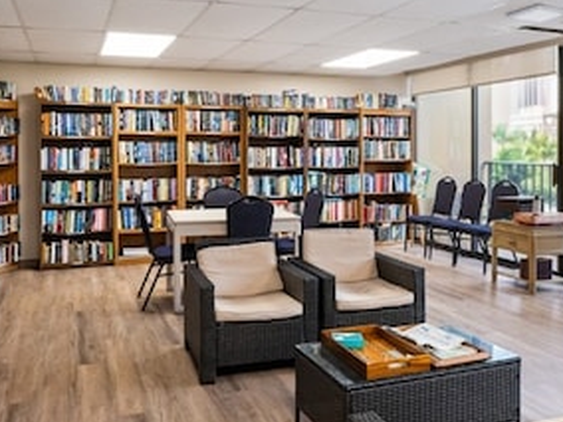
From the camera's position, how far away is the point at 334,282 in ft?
11.2

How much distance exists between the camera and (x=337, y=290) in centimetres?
362

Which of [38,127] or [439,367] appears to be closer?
[439,367]

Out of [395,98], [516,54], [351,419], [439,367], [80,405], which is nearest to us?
[351,419]

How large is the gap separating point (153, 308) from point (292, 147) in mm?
3113

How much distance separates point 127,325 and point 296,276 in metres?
1.51

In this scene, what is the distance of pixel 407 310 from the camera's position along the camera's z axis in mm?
3509

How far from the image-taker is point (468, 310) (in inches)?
181

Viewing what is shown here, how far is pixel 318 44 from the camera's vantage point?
5.34 meters

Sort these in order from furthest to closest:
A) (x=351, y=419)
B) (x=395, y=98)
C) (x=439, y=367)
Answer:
(x=395, y=98)
(x=439, y=367)
(x=351, y=419)

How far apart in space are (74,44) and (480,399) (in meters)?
4.55

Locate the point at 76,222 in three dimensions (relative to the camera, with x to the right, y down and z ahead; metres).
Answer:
(-2.27, 0.11, 6.12)

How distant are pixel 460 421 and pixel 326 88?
5.67 metres

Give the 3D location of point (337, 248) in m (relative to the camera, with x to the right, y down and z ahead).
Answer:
(0.38, 0.24, 3.79)

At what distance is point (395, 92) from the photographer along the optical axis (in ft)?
25.7

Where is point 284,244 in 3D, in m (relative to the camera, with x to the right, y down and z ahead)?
(0.02, 0.27, 4.84)

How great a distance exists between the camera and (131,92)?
6213 mm

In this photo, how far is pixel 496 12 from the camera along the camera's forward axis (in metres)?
4.19

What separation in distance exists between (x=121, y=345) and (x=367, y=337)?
6.01 ft

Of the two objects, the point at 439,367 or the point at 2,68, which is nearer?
the point at 439,367

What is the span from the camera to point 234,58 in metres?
6.03

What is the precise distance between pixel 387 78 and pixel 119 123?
3.84 m
